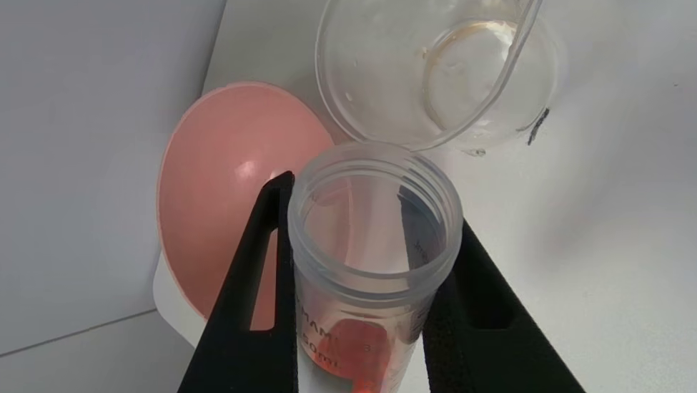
Estimate depth: the spot at pixel (405, 43). Give it in centimetres. Just the number.

26

Estimate depth: the spot at pixel (640, 255). Give it in centimetres. Just the number.

23

Estimate depth: the spot at pixel (114, 243). Give it in centimetres. Just the number.

37

Estimate depth: the spot at pixel (411, 302). Give it in centimetres. Just the number.

9

Estimate depth: the spot at pixel (109, 294). Give it in centimetres. Just the number.

39

